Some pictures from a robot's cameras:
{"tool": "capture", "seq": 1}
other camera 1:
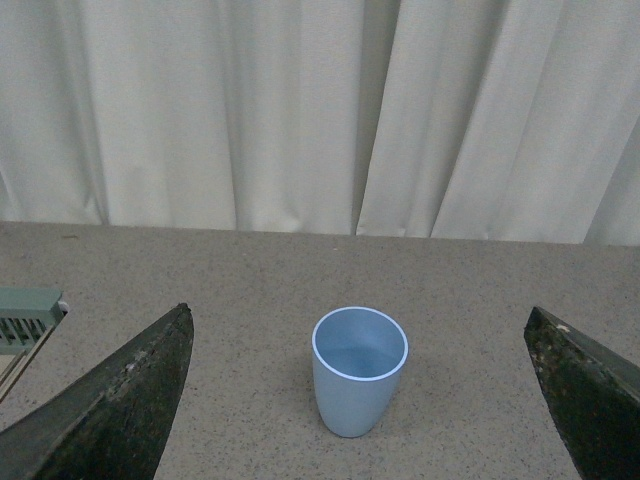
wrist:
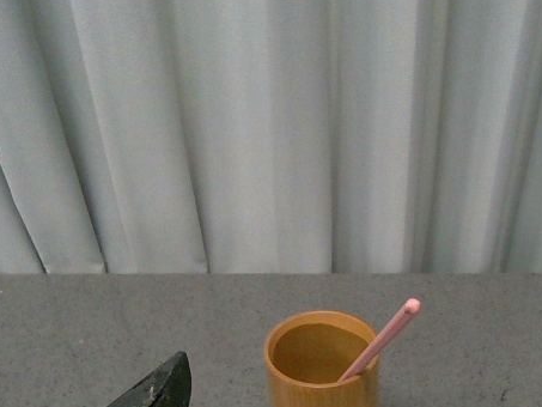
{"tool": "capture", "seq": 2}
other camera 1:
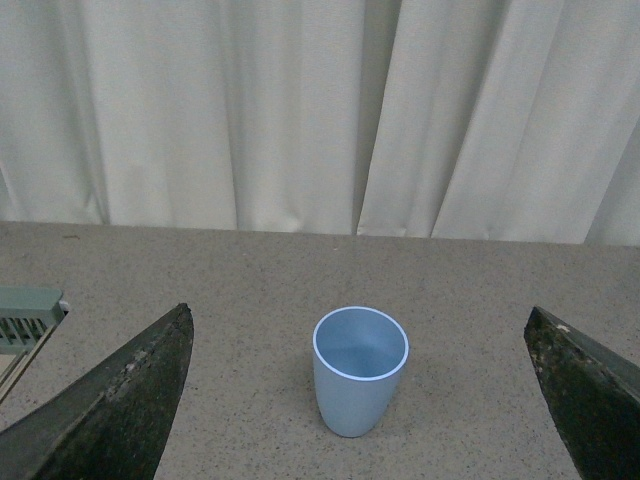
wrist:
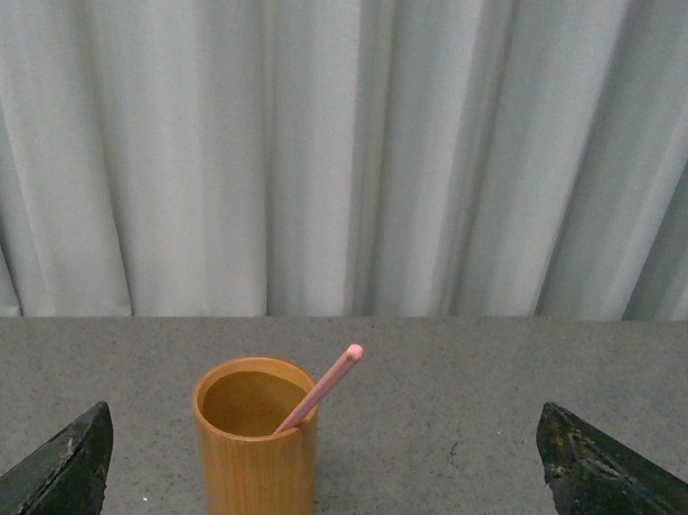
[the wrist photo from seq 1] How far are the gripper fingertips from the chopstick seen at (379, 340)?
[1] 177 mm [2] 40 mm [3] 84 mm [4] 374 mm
[1] 177 mm
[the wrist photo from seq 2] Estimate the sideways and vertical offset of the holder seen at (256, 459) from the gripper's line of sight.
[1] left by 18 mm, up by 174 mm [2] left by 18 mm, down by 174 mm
[2] left by 18 mm, down by 174 mm
